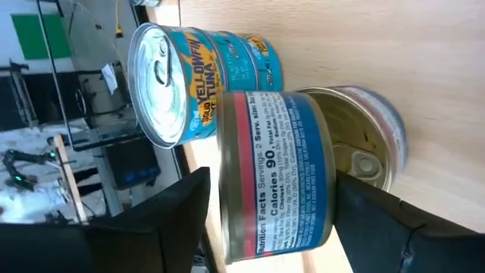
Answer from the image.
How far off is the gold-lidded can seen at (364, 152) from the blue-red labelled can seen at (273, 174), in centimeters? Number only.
6.5

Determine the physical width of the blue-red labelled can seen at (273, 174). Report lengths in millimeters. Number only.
44

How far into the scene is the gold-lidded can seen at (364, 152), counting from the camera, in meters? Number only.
0.127

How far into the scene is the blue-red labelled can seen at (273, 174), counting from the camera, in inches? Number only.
3.5

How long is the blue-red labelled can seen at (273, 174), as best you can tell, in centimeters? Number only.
6.7

